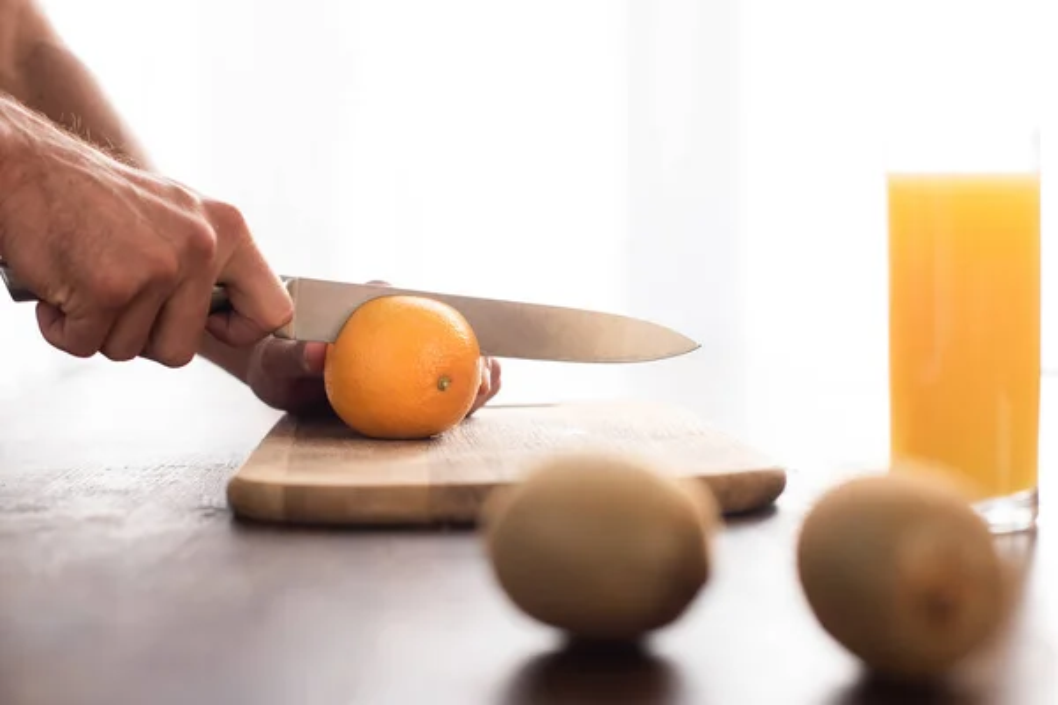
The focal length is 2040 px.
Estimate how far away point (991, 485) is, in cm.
73.2
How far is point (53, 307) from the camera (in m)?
0.88
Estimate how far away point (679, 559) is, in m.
0.59
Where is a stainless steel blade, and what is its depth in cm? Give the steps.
Position in the image: (498, 323)
Edge pixels: (293, 298), (695, 348)
Span in the image = √((695 - 293)² + (348 - 298)²) = 405 px
Physical span ≈ 19.9 cm
Distance = focal length · physical span / span in the image = 2040 · 19.9 / 405 = 100.2 cm
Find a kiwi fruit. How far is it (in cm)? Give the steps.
Position in the image: (602, 543)
Edge pixels: (485, 540), (709, 549)
Span in the image = √((709 - 485)² + (549 - 540)²) = 224 px
Physical span ≈ 6.6 cm
Distance = focal length · physical span / span in the image = 2040 · 6.6 / 224 = 60.1 cm
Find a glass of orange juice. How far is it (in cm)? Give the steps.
Position in the image: (968, 312)
Edge pixels: (958, 126), (993, 531)
Span in the image = √((993 - 958)² + (531 - 126)²) = 407 px
Physical span ≈ 14.6 cm
Distance = focal length · physical span / span in the image = 2040 · 14.6 / 407 = 73.2 cm
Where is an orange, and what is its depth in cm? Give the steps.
Position in the image: (402, 369)
Edge pixels: (325, 386), (478, 349)
Span in the image = √((478 - 325)² + (386 - 349)²) = 157 px
Physical span ≈ 7.1 cm
Distance = focal length · physical span / span in the image = 2040 · 7.1 / 157 = 92.3 cm
